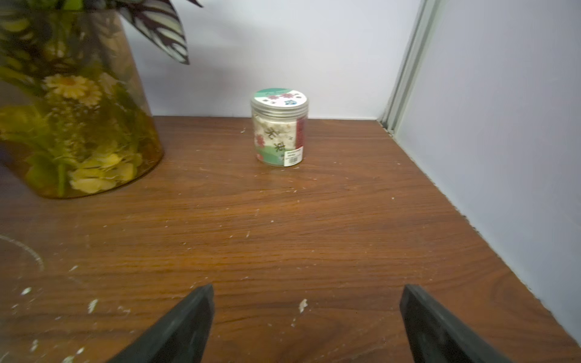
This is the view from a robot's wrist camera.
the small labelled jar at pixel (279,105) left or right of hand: left
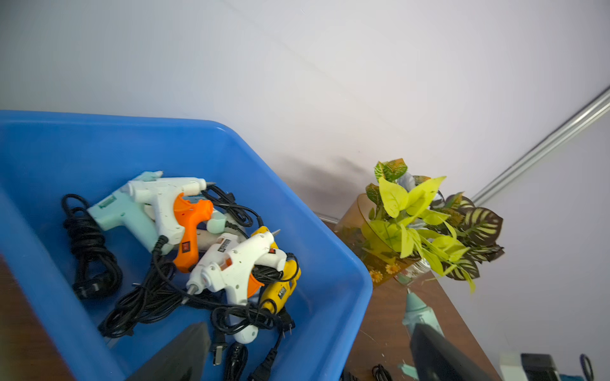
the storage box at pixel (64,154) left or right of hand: left
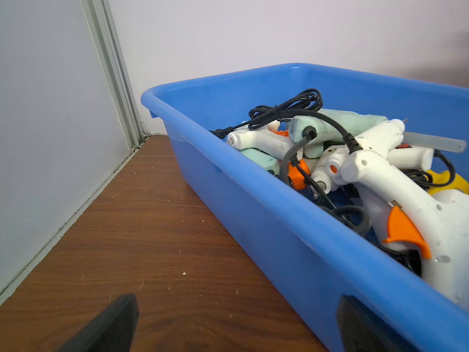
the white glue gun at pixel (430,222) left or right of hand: right
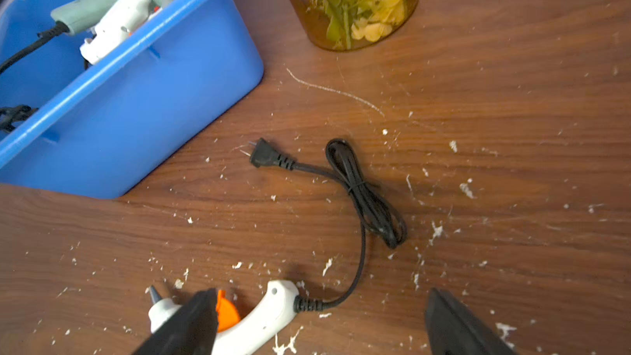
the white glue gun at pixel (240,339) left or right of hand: left
